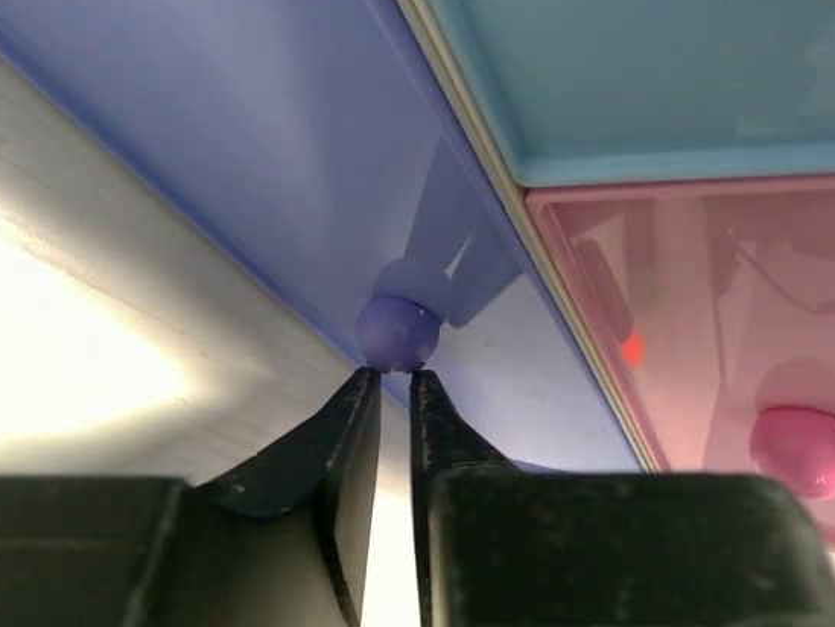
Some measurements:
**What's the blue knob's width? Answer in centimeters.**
1.9 centimeters.

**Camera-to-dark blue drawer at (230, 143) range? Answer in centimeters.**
10.6 centimeters.

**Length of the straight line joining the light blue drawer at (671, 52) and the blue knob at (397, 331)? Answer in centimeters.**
7.9 centimeters.

